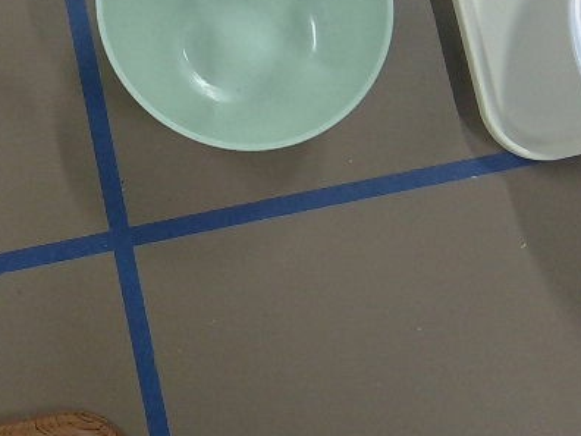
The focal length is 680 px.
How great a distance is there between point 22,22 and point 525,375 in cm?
32.1

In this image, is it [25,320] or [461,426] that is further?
[461,426]

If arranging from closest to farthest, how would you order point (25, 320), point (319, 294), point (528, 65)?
point (25, 320), point (319, 294), point (528, 65)

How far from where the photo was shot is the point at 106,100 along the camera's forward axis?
0.341m

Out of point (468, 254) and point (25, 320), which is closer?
point (25, 320)

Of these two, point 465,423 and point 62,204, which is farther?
point 465,423

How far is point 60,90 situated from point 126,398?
0.160 meters

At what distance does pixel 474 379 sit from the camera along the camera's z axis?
1.219 feet

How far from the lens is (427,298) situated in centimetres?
37.0

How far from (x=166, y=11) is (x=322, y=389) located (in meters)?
0.207

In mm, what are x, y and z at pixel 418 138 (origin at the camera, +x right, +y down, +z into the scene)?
(68, -43, 371)

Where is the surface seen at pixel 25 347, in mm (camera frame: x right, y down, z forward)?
(-131, 64, 330)

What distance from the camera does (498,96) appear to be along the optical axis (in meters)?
0.376

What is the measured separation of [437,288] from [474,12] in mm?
149

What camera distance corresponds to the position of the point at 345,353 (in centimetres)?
36.0

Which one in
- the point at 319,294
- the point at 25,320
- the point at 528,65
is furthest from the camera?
the point at 528,65

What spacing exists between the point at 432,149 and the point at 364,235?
0.195 ft

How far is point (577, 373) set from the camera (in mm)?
381

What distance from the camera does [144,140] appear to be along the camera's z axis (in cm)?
34.4

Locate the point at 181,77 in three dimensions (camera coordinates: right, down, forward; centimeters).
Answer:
(-5.4, -7.0, 33.4)

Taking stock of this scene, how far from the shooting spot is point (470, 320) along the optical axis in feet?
1.224

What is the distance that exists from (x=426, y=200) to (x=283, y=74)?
102 mm

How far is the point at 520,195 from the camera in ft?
1.252
